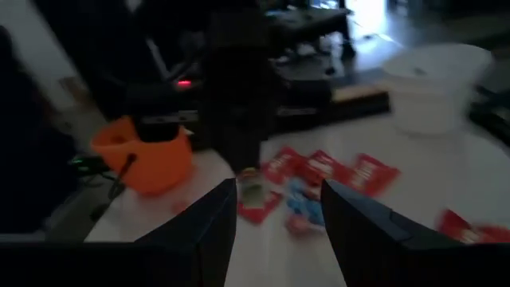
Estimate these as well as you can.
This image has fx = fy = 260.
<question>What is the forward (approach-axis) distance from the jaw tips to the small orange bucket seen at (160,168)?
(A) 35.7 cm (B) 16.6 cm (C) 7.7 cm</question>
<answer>A</answer>
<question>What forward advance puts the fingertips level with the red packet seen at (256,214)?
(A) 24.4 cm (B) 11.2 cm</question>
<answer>A</answer>
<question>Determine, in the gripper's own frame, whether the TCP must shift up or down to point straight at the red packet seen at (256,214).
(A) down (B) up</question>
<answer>A</answer>
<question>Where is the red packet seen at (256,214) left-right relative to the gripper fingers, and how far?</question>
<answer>Left by 1.3 cm.</answer>
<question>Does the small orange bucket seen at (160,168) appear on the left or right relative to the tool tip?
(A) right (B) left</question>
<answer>B</answer>
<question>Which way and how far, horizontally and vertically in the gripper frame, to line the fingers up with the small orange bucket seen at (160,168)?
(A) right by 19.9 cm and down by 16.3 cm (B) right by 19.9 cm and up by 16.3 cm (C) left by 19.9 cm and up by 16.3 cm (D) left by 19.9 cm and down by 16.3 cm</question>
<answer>D</answer>
